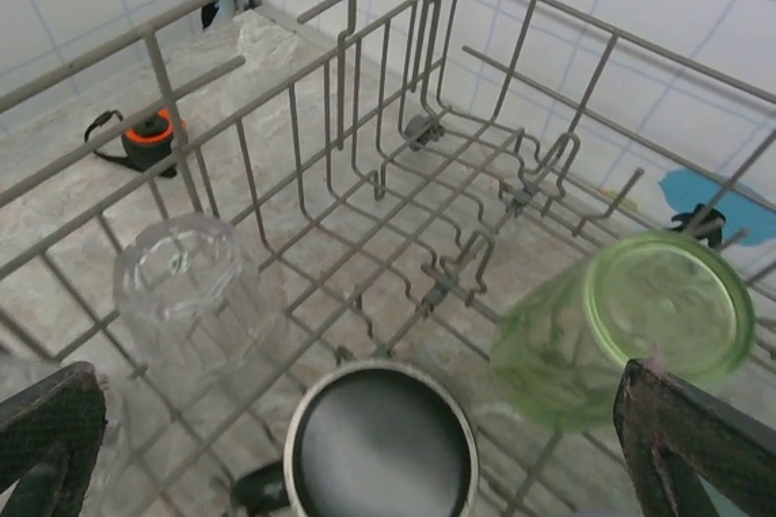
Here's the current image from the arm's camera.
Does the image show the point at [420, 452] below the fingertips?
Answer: Yes.
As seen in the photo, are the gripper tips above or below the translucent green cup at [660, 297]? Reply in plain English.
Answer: In the photo, the gripper tips are below the translucent green cup at [660, 297].
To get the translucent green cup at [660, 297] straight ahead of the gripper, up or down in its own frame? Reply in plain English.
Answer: The gripper should go down.
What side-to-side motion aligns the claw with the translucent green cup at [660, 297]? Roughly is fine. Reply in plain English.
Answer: Looks like 5 in to the right.
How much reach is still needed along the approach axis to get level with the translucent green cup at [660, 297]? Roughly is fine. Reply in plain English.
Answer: Close to 4 in.
